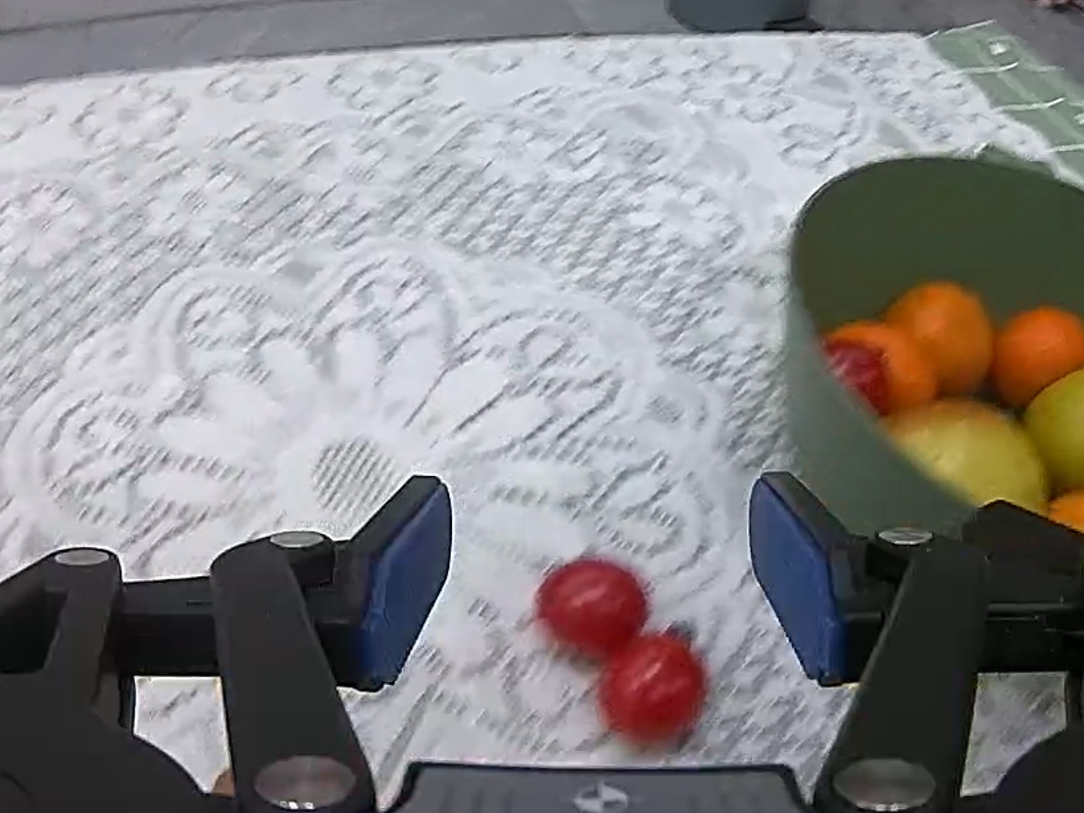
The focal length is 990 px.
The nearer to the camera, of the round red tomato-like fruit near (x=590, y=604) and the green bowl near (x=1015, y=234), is the round red tomato-like fruit.
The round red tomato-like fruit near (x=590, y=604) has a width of 3.1 cm.
